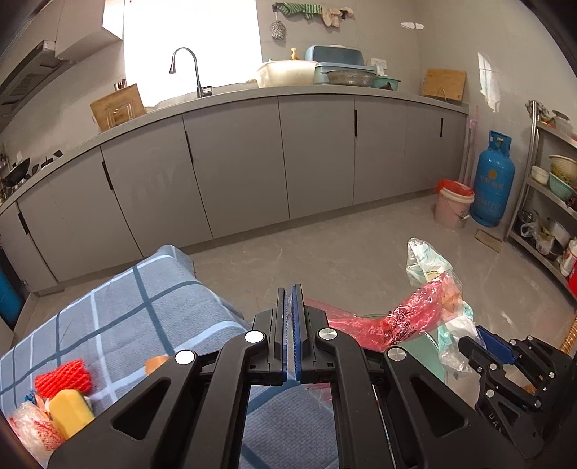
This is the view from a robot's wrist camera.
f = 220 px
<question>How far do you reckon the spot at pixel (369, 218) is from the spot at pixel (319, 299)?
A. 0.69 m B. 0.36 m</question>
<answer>A.</answer>
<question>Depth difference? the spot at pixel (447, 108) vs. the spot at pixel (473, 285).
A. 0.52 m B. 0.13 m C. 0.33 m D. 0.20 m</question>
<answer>C.</answer>
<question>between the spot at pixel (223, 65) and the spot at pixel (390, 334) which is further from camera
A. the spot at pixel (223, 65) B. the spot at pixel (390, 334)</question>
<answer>A.</answer>
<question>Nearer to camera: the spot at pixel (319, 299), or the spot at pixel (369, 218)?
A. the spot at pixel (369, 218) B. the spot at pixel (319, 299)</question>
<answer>B.</answer>
